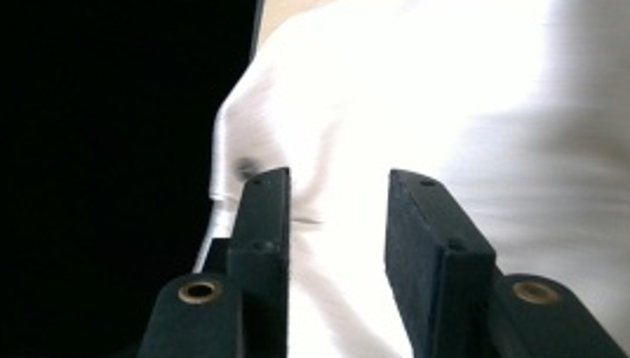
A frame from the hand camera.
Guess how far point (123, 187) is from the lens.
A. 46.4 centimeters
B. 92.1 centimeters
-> B. 92.1 centimeters
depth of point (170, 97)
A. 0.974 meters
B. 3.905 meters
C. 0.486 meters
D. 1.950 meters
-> A. 0.974 meters
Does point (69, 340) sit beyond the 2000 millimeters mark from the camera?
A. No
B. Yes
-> A. No
